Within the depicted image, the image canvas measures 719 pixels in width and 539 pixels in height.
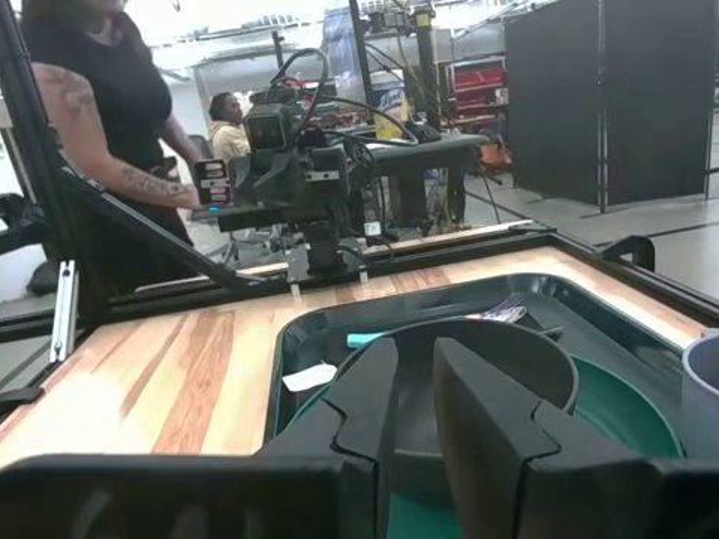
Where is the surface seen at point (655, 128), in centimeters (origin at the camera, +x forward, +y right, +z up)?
(376.2, 232.0, 111.0)

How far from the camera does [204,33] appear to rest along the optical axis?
154.02 inches

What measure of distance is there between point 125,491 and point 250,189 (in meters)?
0.508

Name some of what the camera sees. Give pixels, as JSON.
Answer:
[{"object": "person", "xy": [111, 135]}]

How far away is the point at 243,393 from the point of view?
1.609 ft

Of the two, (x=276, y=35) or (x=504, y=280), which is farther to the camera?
(x=276, y=35)

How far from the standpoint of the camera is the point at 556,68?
13.640 feet

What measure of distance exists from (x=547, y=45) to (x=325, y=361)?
14.868 ft

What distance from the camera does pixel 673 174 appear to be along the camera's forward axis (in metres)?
3.854

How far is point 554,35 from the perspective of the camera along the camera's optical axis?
4089 millimetres

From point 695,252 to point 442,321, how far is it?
10.597 ft

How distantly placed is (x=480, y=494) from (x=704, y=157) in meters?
4.665

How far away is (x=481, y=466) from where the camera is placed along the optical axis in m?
0.074

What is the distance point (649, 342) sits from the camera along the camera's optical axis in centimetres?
43.7

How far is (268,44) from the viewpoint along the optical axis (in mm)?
3906

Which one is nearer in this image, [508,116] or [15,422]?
[15,422]

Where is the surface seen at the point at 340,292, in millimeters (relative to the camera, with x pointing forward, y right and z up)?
(728, -28, -35)

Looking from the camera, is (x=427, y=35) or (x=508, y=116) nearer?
(x=427, y=35)
